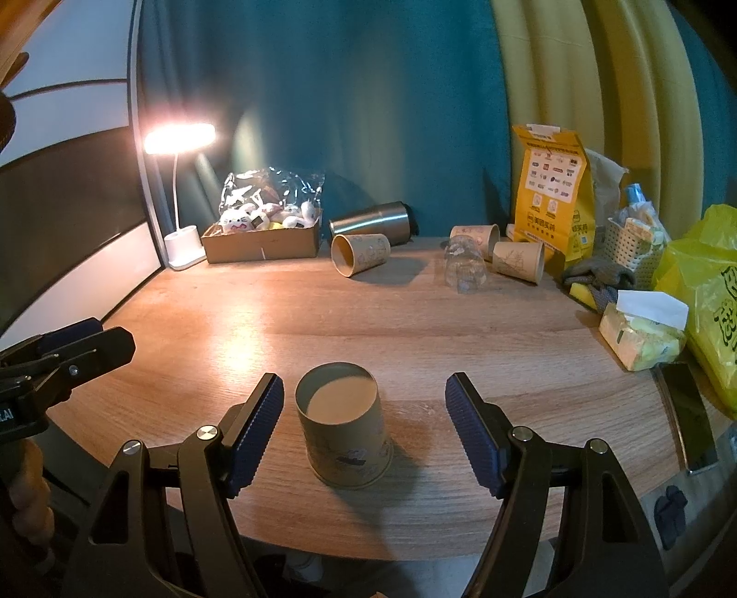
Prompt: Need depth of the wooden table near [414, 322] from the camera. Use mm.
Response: 354

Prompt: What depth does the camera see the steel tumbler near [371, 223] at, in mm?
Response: 521

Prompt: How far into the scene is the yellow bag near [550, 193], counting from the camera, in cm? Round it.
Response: 38

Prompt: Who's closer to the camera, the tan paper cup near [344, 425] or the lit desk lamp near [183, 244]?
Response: tan paper cup

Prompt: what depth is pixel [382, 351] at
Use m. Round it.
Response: 0.31

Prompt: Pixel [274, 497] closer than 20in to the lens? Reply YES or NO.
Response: YES.

